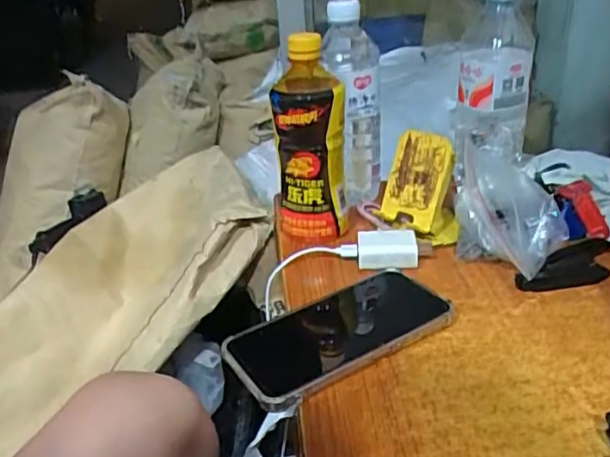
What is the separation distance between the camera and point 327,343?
651 millimetres

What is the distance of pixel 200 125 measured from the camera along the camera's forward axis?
4.595 ft

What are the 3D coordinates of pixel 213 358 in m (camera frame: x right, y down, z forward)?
(-0.131, 0.188, 0.847)

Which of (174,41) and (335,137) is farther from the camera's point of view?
(174,41)

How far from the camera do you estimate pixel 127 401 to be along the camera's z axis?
34.7cm

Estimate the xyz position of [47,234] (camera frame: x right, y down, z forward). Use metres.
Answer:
(-0.551, 0.014, 1.259)

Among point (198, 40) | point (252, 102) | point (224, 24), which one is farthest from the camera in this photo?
point (224, 24)

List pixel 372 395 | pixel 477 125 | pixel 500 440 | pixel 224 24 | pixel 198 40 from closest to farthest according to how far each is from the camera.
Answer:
1. pixel 500 440
2. pixel 372 395
3. pixel 477 125
4. pixel 198 40
5. pixel 224 24

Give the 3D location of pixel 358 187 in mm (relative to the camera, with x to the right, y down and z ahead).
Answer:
(59, -45, 654)

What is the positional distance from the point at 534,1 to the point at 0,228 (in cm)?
137.7

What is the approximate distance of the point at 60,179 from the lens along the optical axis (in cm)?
136.3

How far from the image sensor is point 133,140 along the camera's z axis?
1.437 metres

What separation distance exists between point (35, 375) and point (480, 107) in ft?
1.991

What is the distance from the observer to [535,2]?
139.9 cm

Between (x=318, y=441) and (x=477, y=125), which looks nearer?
(x=318, y=441)

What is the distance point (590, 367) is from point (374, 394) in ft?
0.489

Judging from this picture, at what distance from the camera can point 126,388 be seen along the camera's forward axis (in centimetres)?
35.6

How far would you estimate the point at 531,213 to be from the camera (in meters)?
0.483

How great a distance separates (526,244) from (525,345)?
0.098 m

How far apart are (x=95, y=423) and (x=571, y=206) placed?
445 mm

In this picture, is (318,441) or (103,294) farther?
(103,294)

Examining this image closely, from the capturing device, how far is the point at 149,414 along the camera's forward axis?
13.39 inches

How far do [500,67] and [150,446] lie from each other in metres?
0.436
